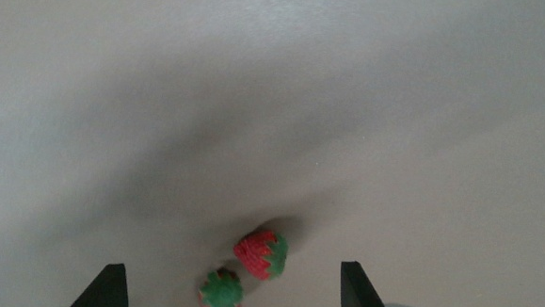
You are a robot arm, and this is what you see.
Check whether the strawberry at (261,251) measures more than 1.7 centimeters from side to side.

yes

